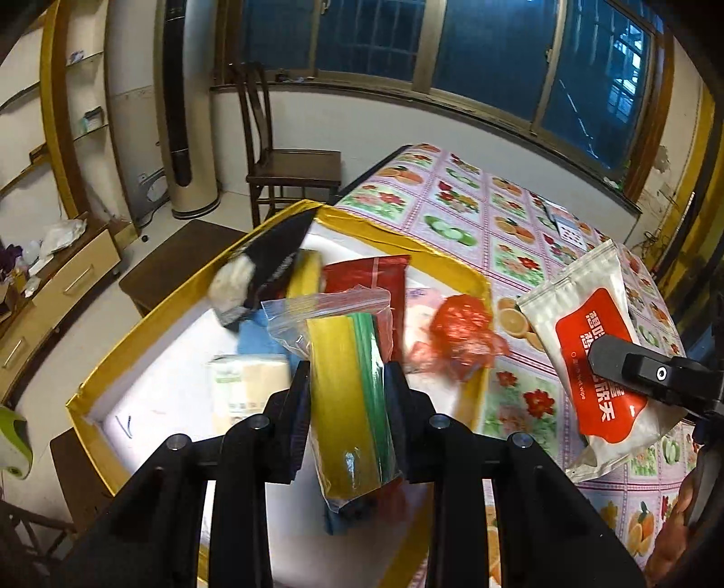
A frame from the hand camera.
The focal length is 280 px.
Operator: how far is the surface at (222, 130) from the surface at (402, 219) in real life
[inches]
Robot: 72.2
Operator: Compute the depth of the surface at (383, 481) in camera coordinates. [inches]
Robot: 3.7
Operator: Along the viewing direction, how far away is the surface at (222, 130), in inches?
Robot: 60.9
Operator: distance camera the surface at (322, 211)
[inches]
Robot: 12.0
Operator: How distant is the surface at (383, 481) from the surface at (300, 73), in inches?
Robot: 72.6
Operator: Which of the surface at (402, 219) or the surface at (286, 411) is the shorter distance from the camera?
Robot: surface at (286, 411)
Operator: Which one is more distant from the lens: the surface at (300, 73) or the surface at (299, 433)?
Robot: surface at (300, 73)
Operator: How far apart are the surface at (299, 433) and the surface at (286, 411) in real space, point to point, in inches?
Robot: 0.3
